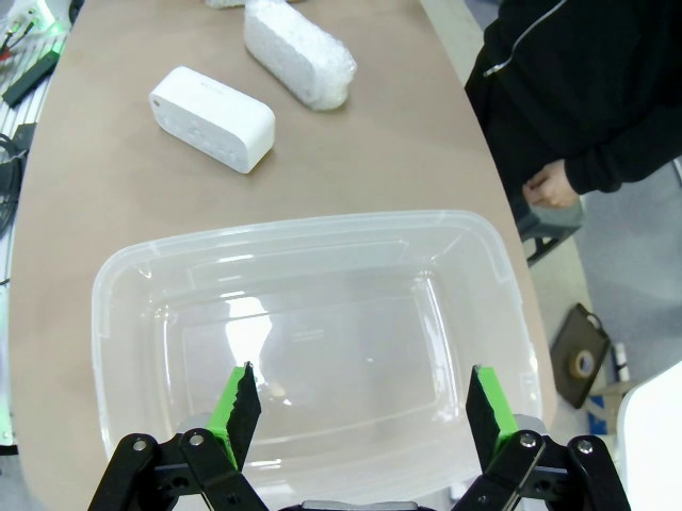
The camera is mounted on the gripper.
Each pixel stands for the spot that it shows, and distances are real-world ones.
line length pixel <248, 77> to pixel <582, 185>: 53.6 centimetres
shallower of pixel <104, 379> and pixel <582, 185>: Pixel <104, 379>
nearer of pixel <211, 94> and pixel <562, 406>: Pixel <211, 94>
